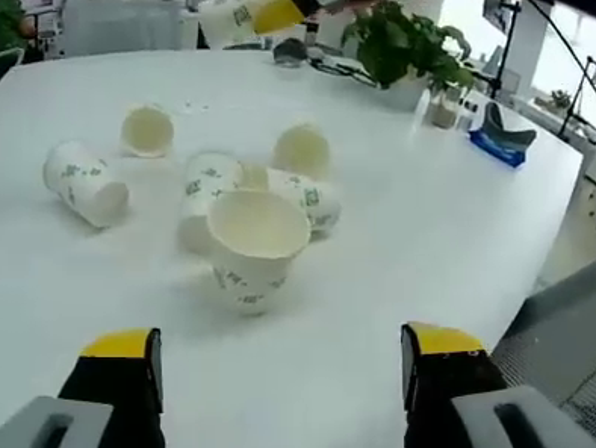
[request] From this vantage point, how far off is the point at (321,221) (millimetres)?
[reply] 330 millimetres
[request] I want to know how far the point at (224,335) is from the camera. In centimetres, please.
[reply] 24.3 centimetres
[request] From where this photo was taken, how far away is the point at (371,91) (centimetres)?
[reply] 93.0 centimetres
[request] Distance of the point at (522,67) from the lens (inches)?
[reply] 130.8 inches
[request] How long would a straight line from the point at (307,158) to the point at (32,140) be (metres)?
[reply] 0.449 metres
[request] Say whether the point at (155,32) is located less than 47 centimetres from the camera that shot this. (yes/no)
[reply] No
